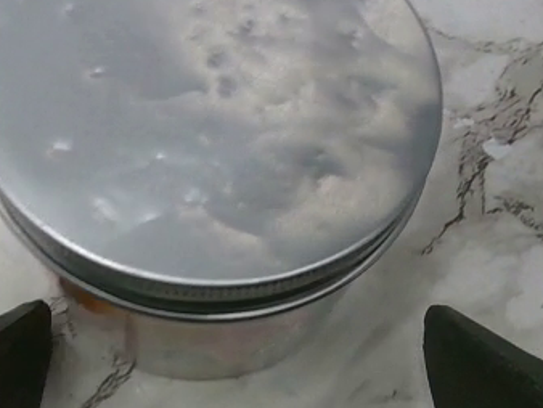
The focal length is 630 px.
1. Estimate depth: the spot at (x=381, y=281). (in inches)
6.6
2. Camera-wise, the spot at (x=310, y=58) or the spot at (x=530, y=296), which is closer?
spot at (x=310, y=58)
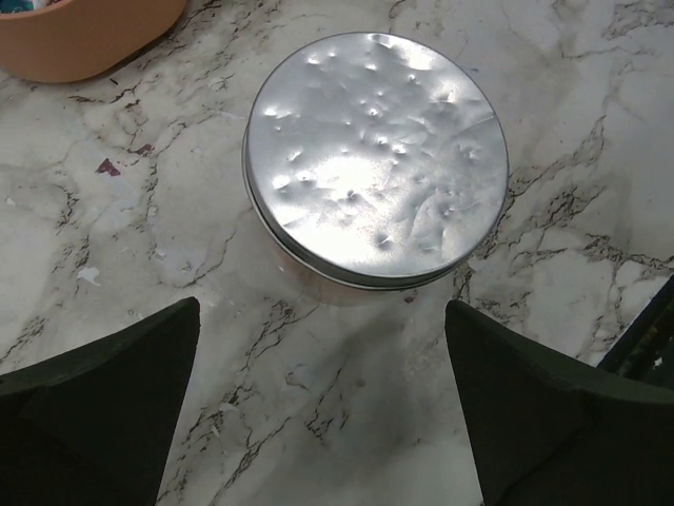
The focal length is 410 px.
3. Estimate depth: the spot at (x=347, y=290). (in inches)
7.1
